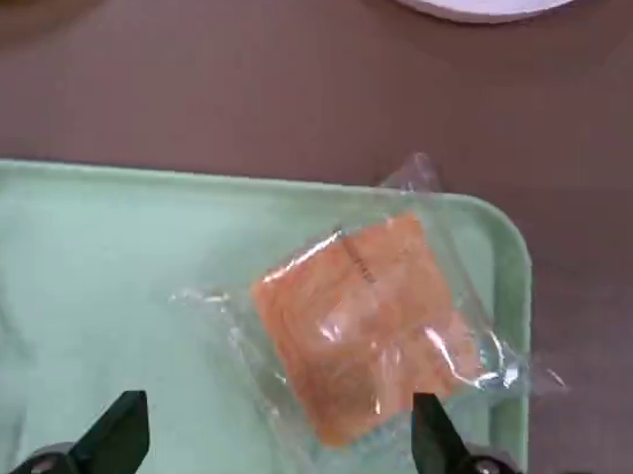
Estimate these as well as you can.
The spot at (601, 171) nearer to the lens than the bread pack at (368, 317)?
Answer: no
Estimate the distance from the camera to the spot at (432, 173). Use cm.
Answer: 22.8
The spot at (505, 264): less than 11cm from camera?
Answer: no
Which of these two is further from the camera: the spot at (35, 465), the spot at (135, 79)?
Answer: spot at (135, 79)
